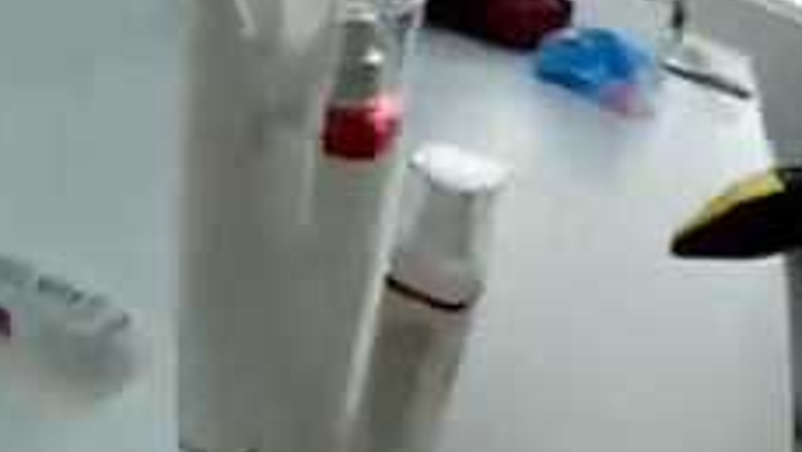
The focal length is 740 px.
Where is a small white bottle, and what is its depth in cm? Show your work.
Pixel: (439, 271)
Opposite edges: (384, 298), (472, 319)
Size in pixels = √((472 − 384)² + (319 − 298)²) = 90 px
True size ≈ 2.9 cm
Distance = focal length × true size / size in pixels = 740 × 2.9 / 90 = 23.8 cm
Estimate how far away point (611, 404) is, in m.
0.33
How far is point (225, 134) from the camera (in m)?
0.16
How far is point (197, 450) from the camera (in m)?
0.23
